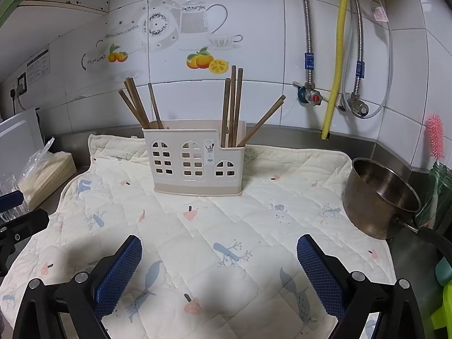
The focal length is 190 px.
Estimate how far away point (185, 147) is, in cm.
34.6
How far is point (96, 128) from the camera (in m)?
0.50
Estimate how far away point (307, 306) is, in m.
0.19
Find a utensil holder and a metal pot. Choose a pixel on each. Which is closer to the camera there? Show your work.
Utensil holder: pixel (187, 159), depth ≈ 36.0 cm
Metal pot: pixel (379, 202), depth ≈ 23.9 cm
Depths: 23.9 < 36.0
Closer: metal pot
